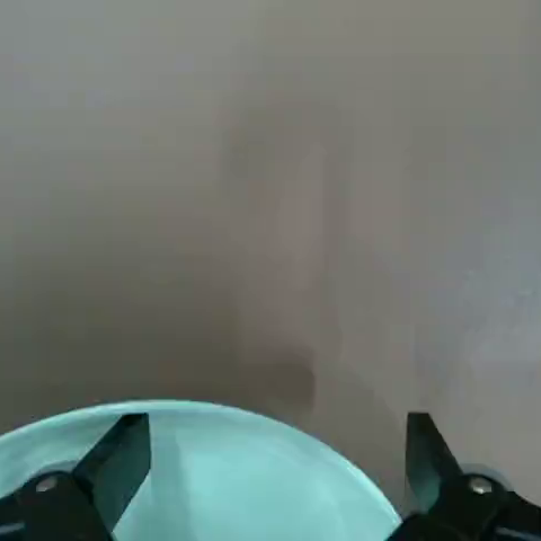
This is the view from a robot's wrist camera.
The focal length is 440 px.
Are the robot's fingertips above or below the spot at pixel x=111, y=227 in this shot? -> below
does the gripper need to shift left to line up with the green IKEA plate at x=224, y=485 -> yes
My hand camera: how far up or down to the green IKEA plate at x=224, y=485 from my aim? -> down 2.2 centimeters
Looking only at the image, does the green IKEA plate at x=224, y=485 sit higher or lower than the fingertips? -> lower
